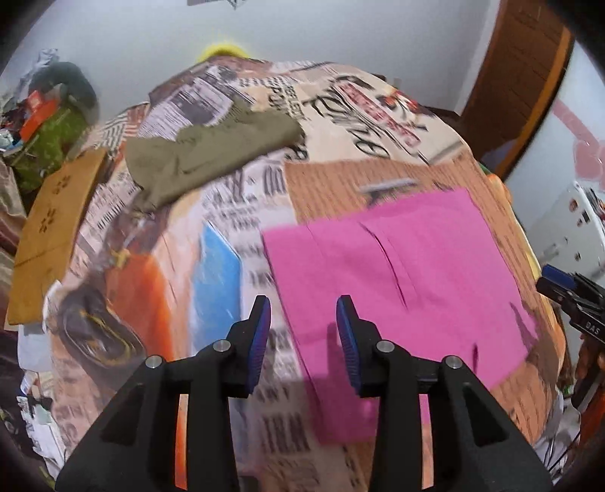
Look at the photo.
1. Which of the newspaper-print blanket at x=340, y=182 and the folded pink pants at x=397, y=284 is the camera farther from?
The newspaper-print blanket.
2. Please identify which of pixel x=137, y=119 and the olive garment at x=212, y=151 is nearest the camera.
The olive garment at x=212, y=151.
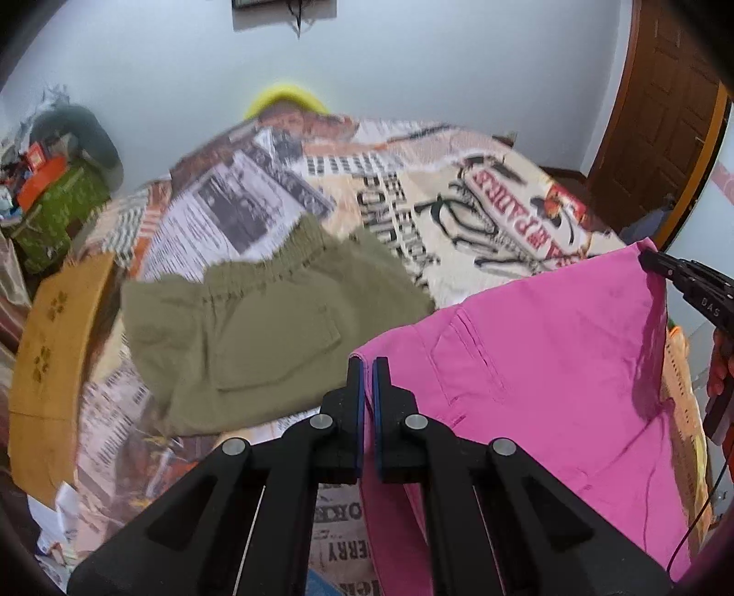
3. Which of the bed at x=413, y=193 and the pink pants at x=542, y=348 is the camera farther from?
The bed.
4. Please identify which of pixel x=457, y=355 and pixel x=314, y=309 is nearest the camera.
Pixel x=457, y=355.
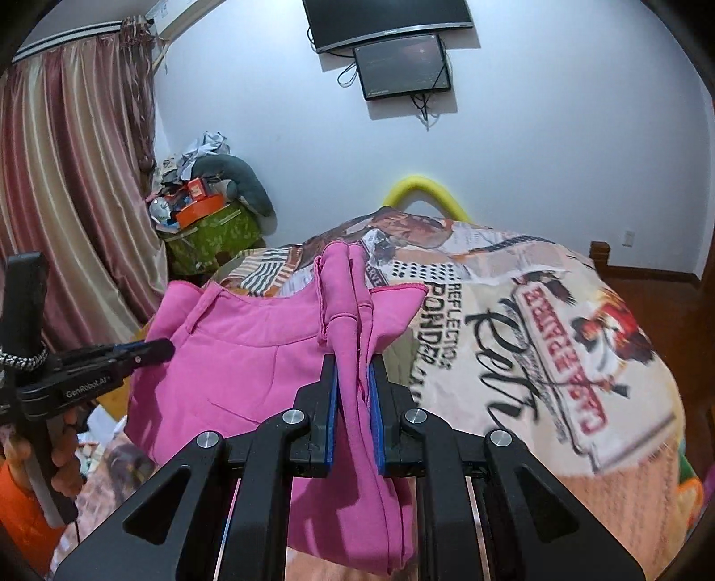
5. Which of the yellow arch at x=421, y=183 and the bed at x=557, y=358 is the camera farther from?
The yellow arch.
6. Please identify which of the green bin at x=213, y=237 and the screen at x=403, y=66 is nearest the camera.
The screen.
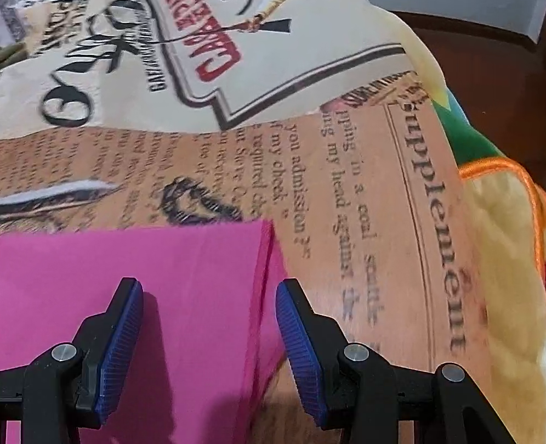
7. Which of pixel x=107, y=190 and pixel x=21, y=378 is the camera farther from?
Pixel x=107, y=190.
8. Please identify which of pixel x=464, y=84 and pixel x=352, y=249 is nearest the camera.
Pixel x=352, y=249.
